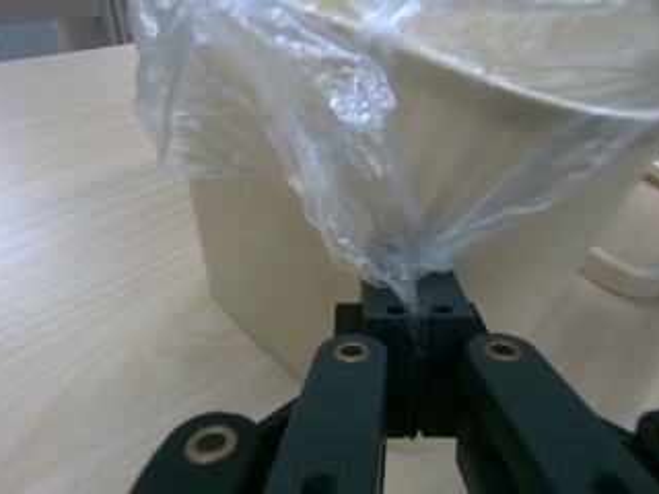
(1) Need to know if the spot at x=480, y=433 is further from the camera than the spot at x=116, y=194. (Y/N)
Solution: N
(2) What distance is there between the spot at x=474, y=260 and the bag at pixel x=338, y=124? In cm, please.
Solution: 5.0 cm
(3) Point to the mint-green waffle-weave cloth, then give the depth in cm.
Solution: I can't answer that: there isn't a mint-green waffle-weave cloth in the photo.
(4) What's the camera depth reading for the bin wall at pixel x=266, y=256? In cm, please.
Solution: 16.4 cm
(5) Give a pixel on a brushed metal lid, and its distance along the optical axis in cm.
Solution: This photo doesn't show any brushed metal lid.
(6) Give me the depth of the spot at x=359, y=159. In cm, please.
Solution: 9.8 cm
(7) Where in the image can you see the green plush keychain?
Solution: I can't find the green plush keychain in this picture.
